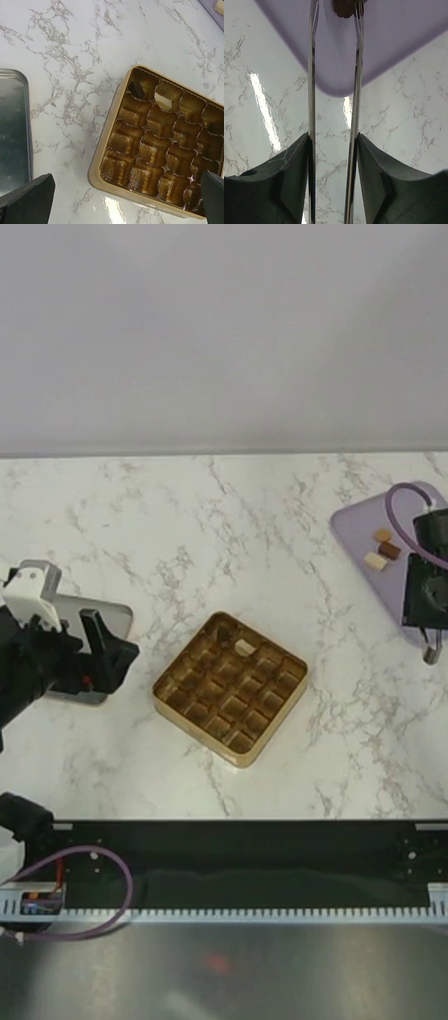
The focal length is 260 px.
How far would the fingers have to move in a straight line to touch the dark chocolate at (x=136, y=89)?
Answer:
10.4 inches
